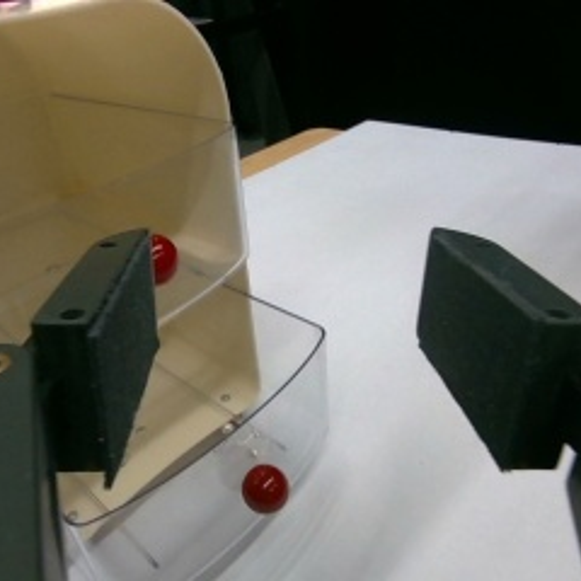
Can I get the width of the red knob at (265, 487), in inches?
~0.6 in
From where this photo was taken, how far away is the red knob at (265, 487), in inches?
~7.4 in
